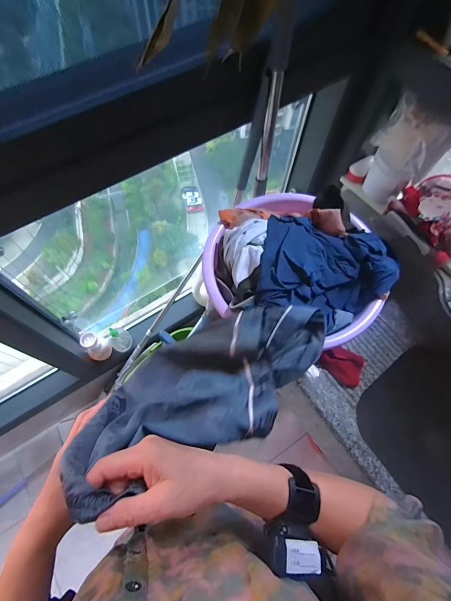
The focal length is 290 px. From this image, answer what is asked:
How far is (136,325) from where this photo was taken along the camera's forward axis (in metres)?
1.293

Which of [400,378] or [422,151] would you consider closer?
[422,151]

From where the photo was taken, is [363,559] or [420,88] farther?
[420,88]

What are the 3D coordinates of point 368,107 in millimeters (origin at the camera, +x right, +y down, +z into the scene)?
(378, -513, 813)

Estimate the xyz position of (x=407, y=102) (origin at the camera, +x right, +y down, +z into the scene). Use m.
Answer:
(0.459, -0.502, 0.780)

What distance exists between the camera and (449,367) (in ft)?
3.002

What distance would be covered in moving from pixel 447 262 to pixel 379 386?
1.454ft

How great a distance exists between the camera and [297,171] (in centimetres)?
105.8

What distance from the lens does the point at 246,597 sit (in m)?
0.229

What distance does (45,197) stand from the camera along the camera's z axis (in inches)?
20.94

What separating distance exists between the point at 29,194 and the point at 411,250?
3.101 ft

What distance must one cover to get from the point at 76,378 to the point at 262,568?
3.939 feet

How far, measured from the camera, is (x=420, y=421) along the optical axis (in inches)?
36.83

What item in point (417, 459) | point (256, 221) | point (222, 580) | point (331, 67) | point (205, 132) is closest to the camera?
point (222, 580)

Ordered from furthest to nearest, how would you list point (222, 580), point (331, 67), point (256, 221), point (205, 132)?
1. point (331, 67)
2. point (256, 221)
3. point (205, 132)
4. point (222, 580)

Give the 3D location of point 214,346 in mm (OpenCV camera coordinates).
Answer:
(-20, 78, 489)

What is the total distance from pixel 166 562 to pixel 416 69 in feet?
3.335

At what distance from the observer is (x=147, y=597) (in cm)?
24.5

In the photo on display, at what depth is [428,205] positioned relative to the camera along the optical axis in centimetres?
84.1

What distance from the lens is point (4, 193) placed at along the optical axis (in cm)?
47.2

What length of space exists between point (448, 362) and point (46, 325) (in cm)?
136.1

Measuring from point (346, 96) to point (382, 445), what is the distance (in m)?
1.038

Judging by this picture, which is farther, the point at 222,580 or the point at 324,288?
the point at 324,288
